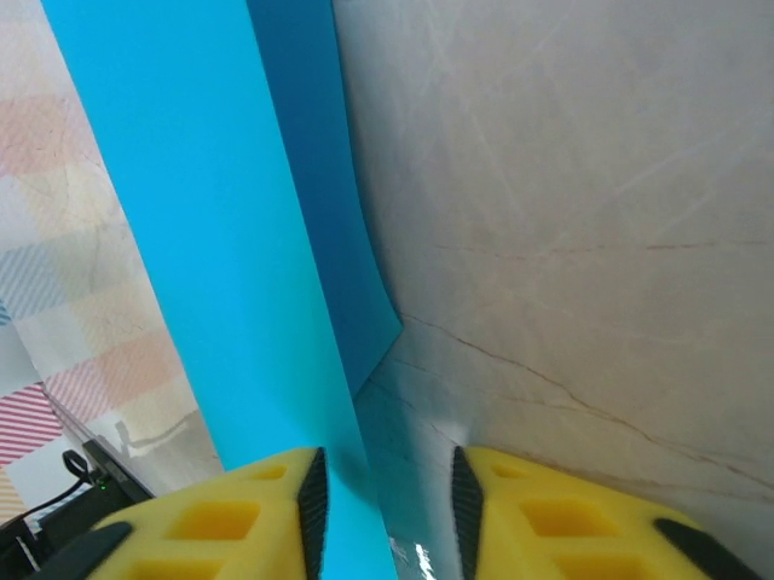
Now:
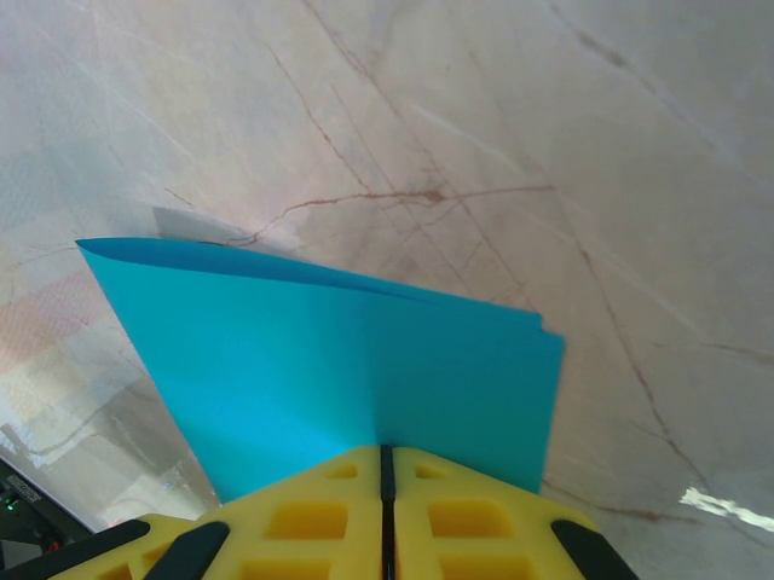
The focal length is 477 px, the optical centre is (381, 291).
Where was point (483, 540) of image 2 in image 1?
on the gripper
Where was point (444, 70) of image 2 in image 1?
out of view
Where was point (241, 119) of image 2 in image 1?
out of view
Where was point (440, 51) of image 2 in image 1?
out of view
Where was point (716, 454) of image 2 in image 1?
out of view
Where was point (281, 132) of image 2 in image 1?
out of view
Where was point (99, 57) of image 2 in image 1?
out of view
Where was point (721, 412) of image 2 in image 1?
out of view
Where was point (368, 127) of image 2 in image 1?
out of view
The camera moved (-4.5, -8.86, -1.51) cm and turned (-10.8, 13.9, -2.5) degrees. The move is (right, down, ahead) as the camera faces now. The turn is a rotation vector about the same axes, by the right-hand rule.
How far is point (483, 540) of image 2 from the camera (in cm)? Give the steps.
Same point in image 1: it moves with the camera, so can't triangulate
Depth: about 5.8 cm
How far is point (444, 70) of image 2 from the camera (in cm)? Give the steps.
Same point in image 1: out of view, so can't triangulate
Depth: about 5.1 cm
